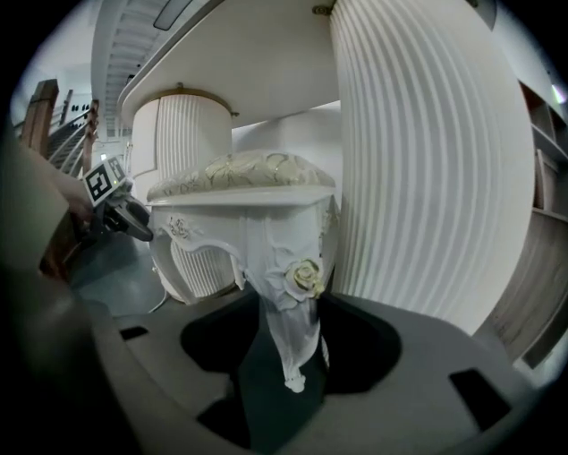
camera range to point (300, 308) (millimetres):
77
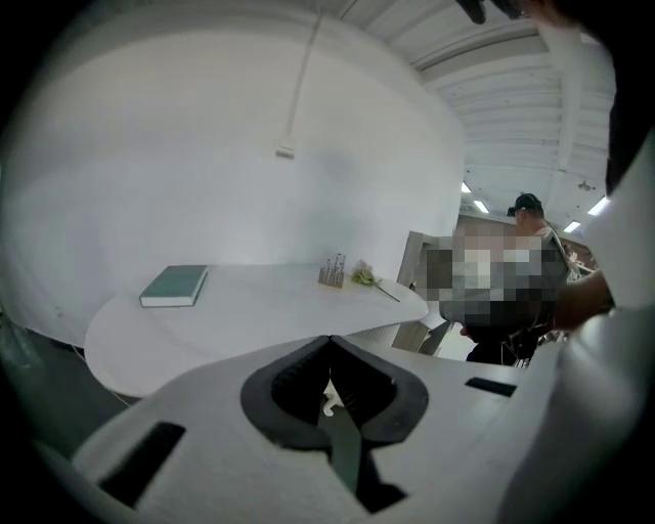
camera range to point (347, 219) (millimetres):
901
